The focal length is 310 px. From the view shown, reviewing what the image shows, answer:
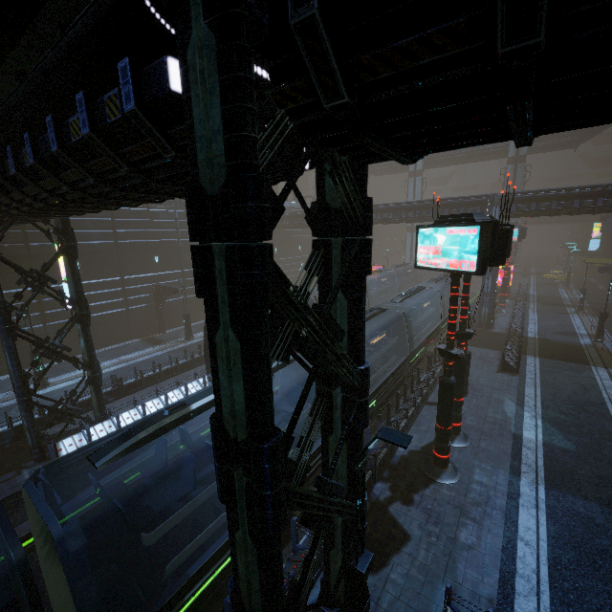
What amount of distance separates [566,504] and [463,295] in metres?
7.80

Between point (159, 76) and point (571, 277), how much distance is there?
2598 inches

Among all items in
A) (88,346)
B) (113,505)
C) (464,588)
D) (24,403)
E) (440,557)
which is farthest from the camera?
(88,346)

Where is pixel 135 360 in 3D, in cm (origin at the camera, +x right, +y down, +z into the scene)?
(-1335, 423, 2394)

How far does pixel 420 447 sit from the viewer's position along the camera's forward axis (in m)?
13.3

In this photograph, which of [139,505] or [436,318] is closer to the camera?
[139,505]

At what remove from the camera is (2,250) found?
20953 mm

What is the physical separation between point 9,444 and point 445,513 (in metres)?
18.9

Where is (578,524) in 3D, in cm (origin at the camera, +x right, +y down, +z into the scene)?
(857, 688, 964)

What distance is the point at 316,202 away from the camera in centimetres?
546

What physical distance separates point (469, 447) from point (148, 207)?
103 ft

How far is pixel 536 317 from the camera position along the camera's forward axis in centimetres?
3206

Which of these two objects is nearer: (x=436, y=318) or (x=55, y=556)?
(x=55, y=556)

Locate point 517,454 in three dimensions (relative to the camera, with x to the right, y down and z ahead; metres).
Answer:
(8.79, 6.17, 12.70)

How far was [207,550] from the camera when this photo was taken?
706 cm

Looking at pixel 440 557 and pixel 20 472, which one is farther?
pixel 20 472

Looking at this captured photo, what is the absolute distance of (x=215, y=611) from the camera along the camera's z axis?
298 inches

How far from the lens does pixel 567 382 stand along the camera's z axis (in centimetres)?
1856

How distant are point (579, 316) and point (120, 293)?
4555 cm

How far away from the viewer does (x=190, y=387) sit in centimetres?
1805

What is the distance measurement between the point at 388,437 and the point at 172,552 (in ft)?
22.1

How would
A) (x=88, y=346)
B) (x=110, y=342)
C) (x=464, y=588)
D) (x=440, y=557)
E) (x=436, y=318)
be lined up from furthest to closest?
(x=110, y=342) → (x=436, y=318) → (x=88, y=346) → (x=440, y=557) → (x=464, y=588)

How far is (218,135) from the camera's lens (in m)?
3.06
